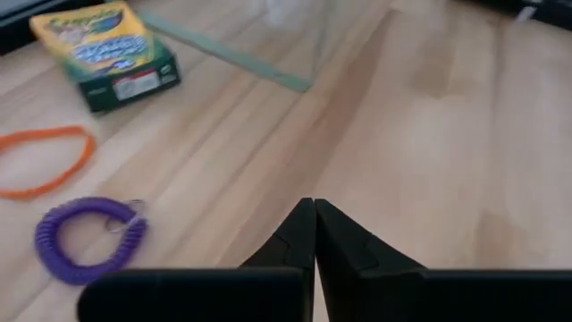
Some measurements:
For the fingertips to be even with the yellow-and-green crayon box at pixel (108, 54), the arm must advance 13.2 centimeters.
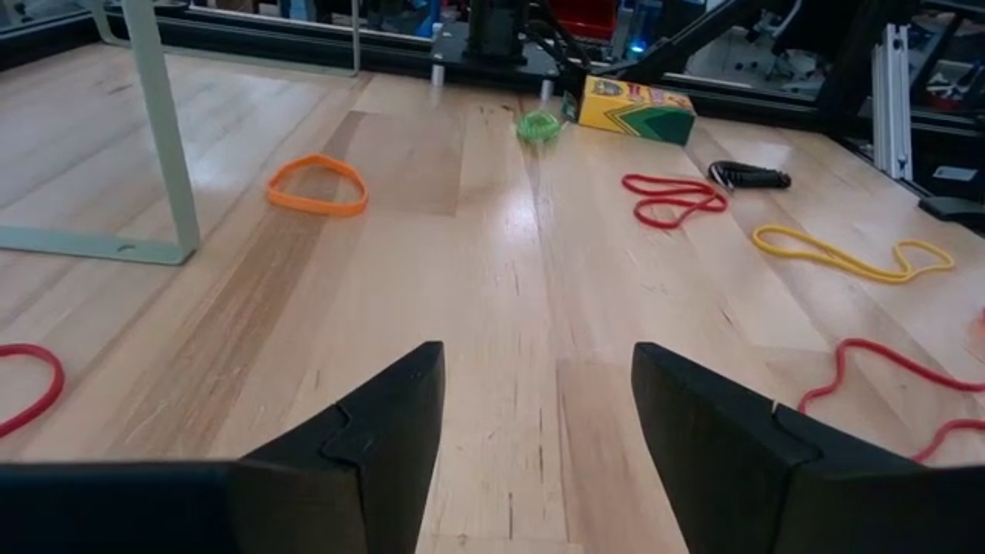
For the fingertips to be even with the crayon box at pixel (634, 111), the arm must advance 35.3 centimeters.
